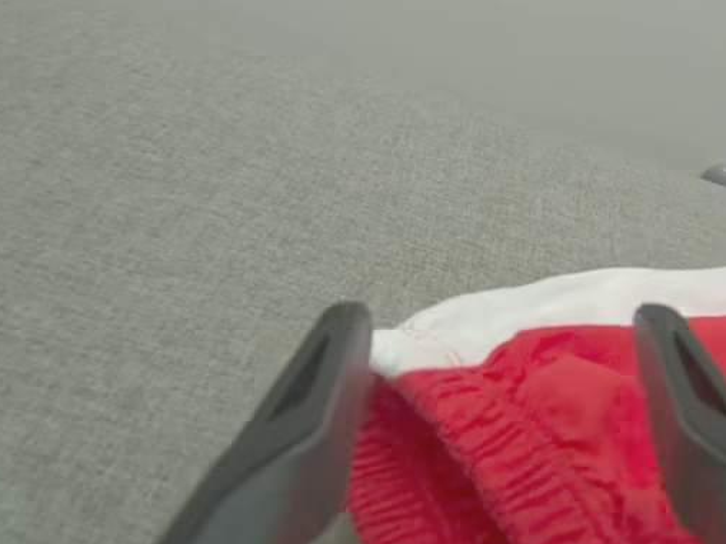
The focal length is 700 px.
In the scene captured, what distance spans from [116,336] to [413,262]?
0.265 feet

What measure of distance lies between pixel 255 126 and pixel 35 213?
0.259ft

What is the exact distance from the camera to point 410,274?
0.206 metres

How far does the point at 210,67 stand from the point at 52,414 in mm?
165

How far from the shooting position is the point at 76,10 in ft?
0.991

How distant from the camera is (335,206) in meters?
0.228

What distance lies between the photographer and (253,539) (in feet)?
0.232

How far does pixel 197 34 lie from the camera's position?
11.91 inches

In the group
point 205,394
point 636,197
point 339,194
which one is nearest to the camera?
point 205,394

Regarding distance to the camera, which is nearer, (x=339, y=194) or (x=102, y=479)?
(x=102, y=479)

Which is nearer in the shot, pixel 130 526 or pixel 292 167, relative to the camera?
pixel 130 526

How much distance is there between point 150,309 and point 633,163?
212 millimetres

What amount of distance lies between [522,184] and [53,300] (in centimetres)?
15.7

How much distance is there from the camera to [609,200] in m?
0.262

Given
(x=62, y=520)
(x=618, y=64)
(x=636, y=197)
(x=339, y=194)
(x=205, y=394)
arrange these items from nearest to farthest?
1. (x=62, y=520)
2. (x=205, y=394)
3. (x=339, y=194)
4. (x=636, y=197)
5. (x=618, y=64)

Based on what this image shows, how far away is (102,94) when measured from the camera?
0.255 m

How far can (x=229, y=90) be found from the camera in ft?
0.896

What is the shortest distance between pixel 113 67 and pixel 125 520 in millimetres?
180

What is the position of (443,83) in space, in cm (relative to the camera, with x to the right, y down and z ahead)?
(7.0, -16.5, 60.6)

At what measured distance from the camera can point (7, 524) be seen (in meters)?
0.142

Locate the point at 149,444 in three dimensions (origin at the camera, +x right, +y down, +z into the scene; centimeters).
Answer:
(-4.3, 3.6, 15.7)

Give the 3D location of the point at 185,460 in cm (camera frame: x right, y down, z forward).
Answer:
(-3.6, 3.9, 15.4)

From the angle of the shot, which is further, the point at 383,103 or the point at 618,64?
the point at 618,64
